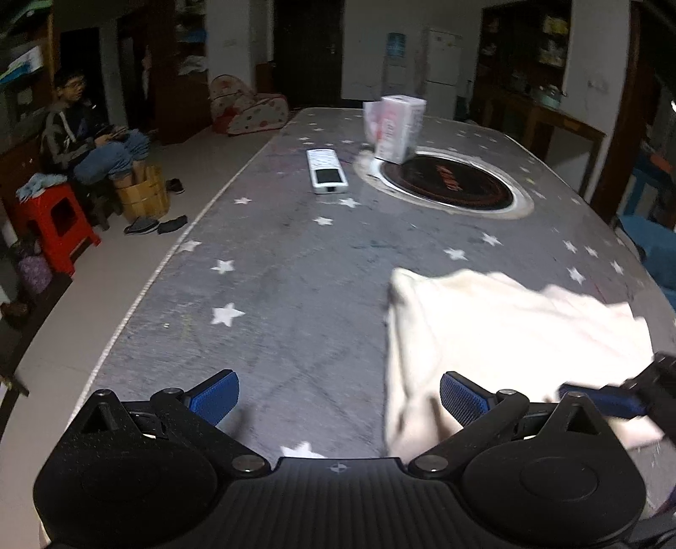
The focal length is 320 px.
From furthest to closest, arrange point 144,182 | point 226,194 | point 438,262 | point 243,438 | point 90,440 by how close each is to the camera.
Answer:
point 144,182 > point 226,194 > point 438,262 > point 243,438 > point 90,440

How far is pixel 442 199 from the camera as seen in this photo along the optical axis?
428mm

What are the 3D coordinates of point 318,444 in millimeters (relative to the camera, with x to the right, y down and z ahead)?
(-13, 88, 173)

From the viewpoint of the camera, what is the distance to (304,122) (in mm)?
748

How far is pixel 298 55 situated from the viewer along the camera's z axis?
139.58 inches

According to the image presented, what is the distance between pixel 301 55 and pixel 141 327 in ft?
15.99

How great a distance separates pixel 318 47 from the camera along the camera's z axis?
349.9 centimetres

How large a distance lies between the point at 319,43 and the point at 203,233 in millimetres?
4773

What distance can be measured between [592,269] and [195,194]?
216.7cm

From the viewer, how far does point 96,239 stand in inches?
58.06

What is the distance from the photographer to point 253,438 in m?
0.17

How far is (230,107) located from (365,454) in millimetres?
3983

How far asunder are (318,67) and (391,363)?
4886 millimetres

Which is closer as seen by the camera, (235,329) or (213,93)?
(235,329)

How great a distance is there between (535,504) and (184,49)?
167.42 inches

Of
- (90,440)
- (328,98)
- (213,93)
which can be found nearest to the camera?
(90,440)

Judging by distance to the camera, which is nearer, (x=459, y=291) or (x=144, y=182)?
(x=459, y=291)

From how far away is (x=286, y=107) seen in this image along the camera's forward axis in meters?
2.93

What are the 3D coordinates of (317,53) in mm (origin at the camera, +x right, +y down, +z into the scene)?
(-328, -3548, 3563)

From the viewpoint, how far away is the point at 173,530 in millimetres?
37

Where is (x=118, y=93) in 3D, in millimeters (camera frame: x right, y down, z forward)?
(-2930, -2690, 2702)

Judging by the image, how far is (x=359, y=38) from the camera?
3408mm

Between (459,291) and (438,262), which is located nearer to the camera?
(459,291)
